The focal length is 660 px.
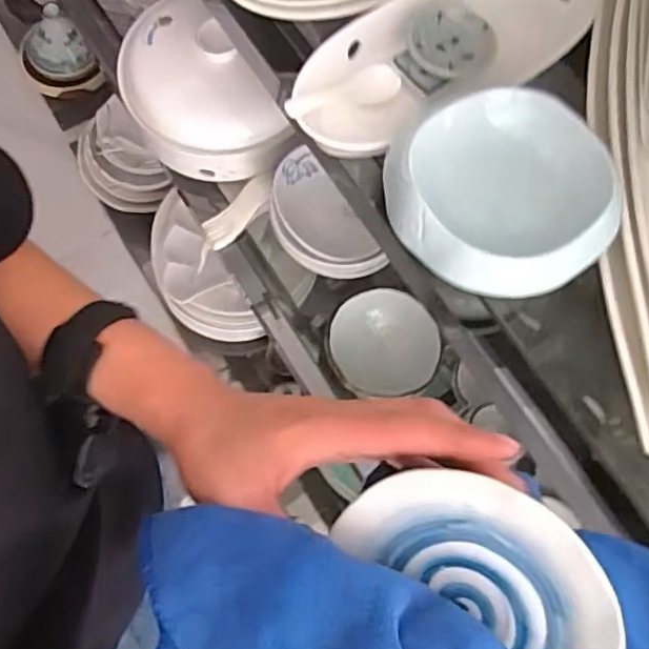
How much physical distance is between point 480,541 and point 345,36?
51.8 cm

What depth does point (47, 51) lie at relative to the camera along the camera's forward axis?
1560mm

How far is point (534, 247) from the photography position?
54.1cm

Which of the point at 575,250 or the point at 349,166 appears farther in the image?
the point at 349,166

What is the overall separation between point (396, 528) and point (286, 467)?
5.5 cm

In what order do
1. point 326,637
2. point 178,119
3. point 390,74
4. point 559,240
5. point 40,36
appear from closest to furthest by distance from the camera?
point 326,637, point 559,240, point 390,74, point 178,119, point 40,36

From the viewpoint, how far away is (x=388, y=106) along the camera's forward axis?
64.7cm

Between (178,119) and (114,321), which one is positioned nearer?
(114,321)

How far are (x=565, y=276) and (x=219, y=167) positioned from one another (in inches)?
22.14

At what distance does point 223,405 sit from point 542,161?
0.362 m

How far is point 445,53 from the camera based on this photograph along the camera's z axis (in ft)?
2.146

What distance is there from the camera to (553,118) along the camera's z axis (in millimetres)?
553

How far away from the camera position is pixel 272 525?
29.2 centimetres

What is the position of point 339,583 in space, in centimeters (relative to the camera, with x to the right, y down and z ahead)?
(0.5, 10.3, 27.0)

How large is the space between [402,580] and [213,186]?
81.9 centimetres

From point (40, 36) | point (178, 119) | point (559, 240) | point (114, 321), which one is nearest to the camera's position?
point (114, 321)

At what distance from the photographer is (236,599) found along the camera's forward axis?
0.268m

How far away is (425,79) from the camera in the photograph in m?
0.642

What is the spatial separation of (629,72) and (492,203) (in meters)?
0.183

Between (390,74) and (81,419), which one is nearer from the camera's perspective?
(81,419)

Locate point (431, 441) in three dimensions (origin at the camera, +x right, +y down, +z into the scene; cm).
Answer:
(4.4, 4.9, 28.6)

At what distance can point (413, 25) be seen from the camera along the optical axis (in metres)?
0.645

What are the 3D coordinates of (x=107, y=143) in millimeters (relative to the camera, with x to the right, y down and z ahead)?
(-476, -398, 1383)
